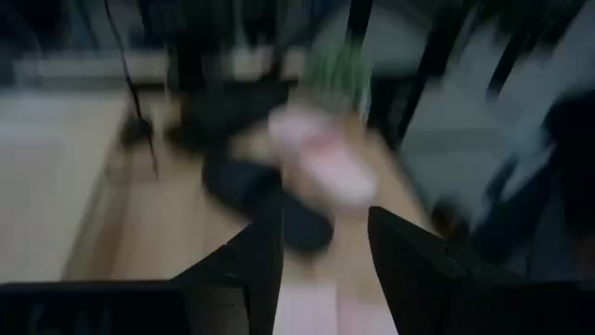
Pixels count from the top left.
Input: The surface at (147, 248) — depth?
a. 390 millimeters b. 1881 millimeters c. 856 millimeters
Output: a
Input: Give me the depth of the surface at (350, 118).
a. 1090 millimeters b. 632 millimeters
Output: b
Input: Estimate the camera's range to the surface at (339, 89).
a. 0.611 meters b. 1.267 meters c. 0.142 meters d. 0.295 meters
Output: a
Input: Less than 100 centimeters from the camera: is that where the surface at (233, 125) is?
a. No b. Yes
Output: b
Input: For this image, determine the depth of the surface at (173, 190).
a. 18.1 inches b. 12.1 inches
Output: a
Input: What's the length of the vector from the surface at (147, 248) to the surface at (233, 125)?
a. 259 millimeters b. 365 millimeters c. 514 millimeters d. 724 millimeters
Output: a
